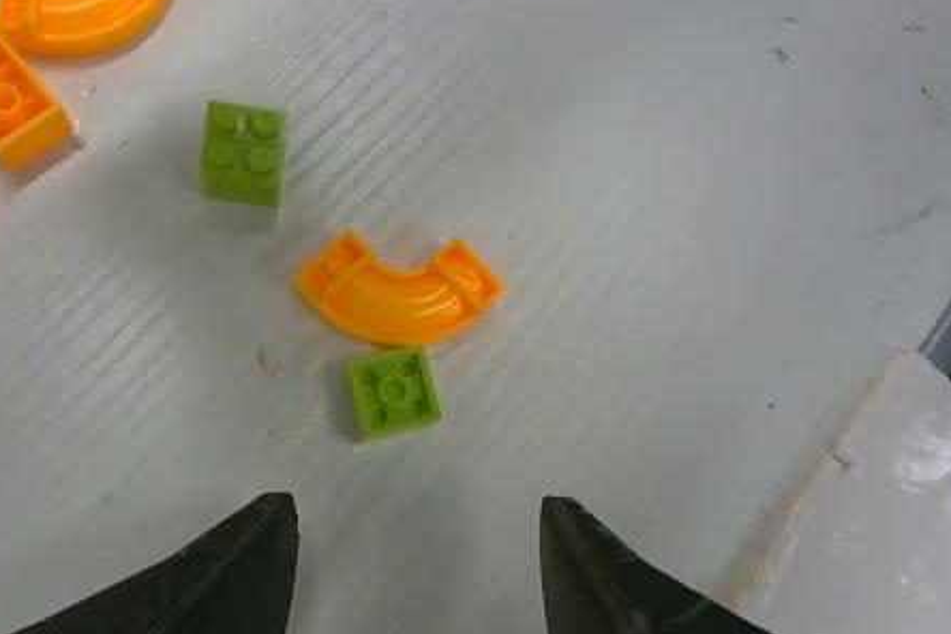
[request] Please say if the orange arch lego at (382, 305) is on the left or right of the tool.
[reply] Left
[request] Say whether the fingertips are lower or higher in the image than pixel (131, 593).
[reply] Higher
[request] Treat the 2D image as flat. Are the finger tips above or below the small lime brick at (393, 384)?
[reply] Below
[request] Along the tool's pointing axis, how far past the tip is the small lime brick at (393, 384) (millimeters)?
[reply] Approximately 33 millimeters
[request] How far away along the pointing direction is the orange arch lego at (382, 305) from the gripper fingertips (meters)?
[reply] Approximately 0.049 meters
